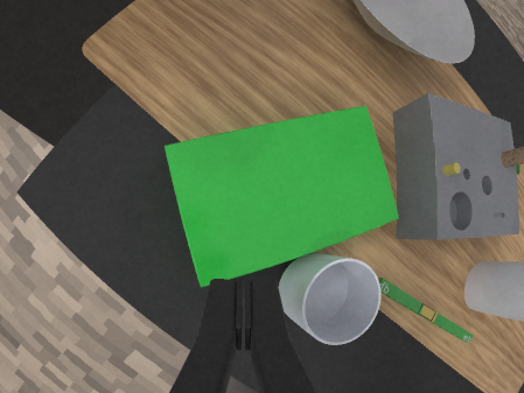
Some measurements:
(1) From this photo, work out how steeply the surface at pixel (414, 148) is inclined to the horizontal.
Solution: 90 degrees
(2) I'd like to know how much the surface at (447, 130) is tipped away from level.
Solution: 0 degrees
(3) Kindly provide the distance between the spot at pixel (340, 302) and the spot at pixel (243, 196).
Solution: 10.8 cm
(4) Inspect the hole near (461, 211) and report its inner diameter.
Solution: 2.9 cm
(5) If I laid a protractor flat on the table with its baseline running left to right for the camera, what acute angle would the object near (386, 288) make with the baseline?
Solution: 32 degrees
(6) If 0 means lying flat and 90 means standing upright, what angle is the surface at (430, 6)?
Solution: 45 degrees
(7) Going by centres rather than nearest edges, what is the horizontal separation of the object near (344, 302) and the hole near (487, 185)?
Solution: 15.8 cm
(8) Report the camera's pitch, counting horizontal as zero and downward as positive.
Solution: 74 degrees
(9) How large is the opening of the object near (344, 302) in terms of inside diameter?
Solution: 5.0 cm
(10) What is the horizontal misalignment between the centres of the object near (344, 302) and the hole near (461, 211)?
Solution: 11.5 cm
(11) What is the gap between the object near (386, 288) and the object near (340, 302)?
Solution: 2.5 cm
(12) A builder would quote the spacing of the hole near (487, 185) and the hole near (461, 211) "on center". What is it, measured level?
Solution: 4.4 cm
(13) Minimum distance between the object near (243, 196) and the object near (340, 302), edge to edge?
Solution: 0.6 cm
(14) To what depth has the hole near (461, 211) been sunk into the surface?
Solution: 1.7 cm
